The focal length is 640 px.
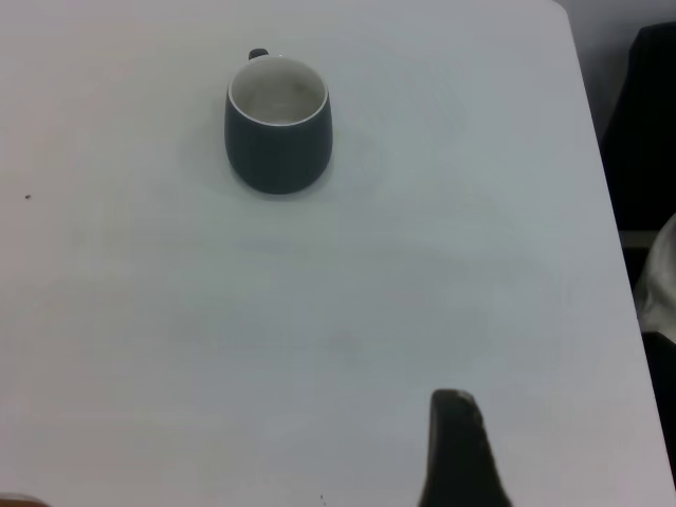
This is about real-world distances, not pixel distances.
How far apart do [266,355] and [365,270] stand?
11.3cm

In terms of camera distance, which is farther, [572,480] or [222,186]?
[222,186]

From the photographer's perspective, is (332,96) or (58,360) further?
(332,96)

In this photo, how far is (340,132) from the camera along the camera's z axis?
626 mm

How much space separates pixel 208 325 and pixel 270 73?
228 mm

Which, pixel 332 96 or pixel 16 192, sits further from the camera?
pixel 332 96

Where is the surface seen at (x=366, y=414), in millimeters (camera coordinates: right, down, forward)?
(21, 120, 480)

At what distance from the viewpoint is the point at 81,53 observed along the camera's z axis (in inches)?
25.89

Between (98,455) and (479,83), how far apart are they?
50.0 centimetres

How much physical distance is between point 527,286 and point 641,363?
0.10m

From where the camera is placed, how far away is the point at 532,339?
523 millimetres

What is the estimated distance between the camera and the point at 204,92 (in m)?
0.64

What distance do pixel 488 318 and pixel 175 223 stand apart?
0.909ft

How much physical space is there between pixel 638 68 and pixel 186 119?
537 mm

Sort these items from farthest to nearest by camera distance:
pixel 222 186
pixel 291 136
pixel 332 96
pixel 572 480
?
pixel 332 96, pixel 222 186, pixel 291 136, pixel 572 480

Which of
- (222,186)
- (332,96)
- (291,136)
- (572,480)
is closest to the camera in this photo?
(572,480)

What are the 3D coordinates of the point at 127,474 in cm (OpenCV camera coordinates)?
(-14.5, 15.3, 44.6)

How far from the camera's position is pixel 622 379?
510 mm

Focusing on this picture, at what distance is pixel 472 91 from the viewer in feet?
2.19

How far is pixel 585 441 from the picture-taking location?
48.1 centimetres

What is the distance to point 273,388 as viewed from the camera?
0.48 metres

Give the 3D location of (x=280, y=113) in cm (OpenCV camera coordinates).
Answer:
(-5.3, -12.9, 59.3)

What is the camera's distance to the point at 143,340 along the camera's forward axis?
1.635ft
